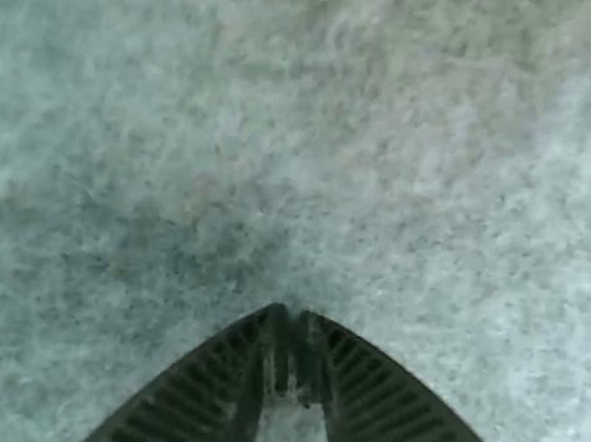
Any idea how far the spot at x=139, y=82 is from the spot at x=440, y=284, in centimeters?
around 9.5 centimeters
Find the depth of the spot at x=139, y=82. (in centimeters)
around 14.9 centimeters
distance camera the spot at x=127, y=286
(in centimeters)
around 15.1 centimeters
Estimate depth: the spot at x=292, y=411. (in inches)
around 5.8 inches
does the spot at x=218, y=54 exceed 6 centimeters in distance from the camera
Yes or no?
yes
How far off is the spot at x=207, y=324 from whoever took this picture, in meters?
around 0.151 meters
